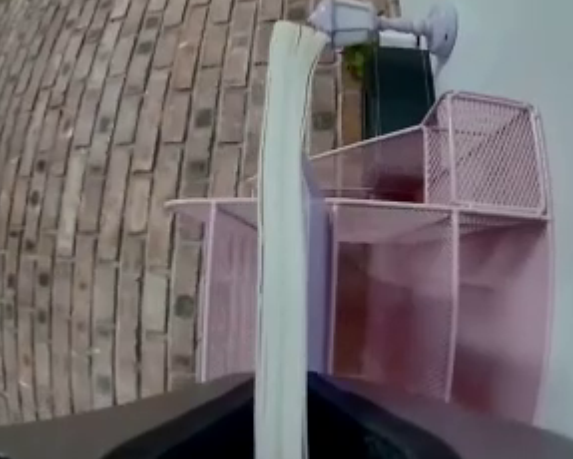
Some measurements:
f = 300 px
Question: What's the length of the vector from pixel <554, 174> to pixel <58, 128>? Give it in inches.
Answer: ~34.8 inches

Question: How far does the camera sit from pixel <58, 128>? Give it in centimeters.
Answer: Depth: 60.5 centimeters.

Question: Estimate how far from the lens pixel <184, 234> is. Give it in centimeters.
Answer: Roughly 54.2 centimeters.

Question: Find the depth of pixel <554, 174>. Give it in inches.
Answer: I'd say 7.0 inches.

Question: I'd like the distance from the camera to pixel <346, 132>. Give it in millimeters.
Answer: It's about 535 millimeters away.

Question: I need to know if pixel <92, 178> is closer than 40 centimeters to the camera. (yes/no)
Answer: No

